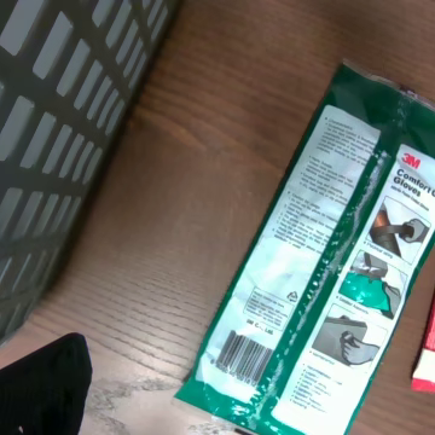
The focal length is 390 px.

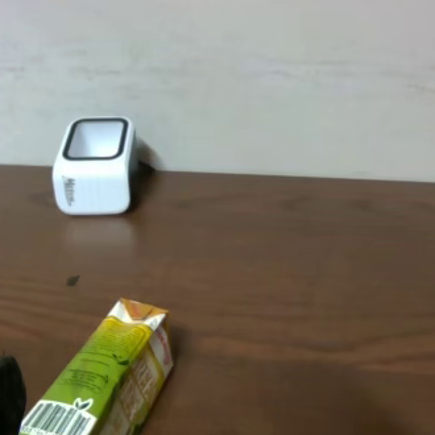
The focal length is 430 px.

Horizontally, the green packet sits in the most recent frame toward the left.
